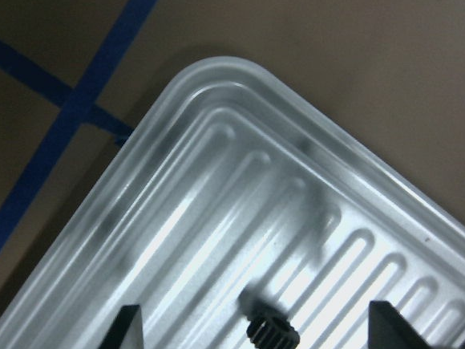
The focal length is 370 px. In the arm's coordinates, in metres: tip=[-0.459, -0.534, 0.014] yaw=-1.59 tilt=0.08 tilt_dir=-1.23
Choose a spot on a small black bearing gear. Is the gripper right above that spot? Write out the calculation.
Small black bearing gear: at (272, 338)
Going straight down, the gripper lands at: (248, 298)
Error right in the picture ≈ 0.008 m
Error up in the picture ≈ -0.011 m
Picture right, in the arm's axes = (cos(yaw), sin(yaw)) = (cos(-1.59), sin(-1.59)) = (-0.019, -1.000)
Picture up, in the arm's axes = (-sin(yaw), cos(yaw)) = (1.000, -0.019)
Move = error right × picture right + error up × picture up = 0.008 × (-0.019, -1.000) + (-0.011) × (1.000, -0.019) = (-0.011, -0.008) m
Target = tip + move = (-0.459, -0.534) + (-0.011, -0.008) = (-0.470, -0.542) m
Length of the move = √((-0.011)² + (-0.008)²) = 0.014 m
Lined up (within 0.02 m)? 0.014 < 0.02, so yes
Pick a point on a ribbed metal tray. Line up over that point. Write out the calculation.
Ribbed metal tray: at (208, 185)
Going straight down, the gripper lands at: (248, 298)
Error right in the picture ≈ -0.017 m
Error up in the picture ≈ 0.054 m
Picture right, in the arm's axes = (cos(yaw), sin(yaw)) = (cos(-1.59), sin(-1.59)) = (-0.019, -1.000)
Picture up, in the arm's axes = (-sin(yaw), cos(yaw)) = (1.000, -0.019)
Move = error right × picture right + error up × picture up = -0.017 × (-0.019, -1.000) + 0.054 × (1.000, -0.019) = (0.054, 0.016) m
Target = tip + move = (-0.459, -0.534) + (0.054, 0.016) = (-0.405, -0.518) m
Length of the move = √(0.054² + 0.016²) = 0.056 m
Lined up before the move (within 0.02 m)? 0.056 ≥ 0.02, so no
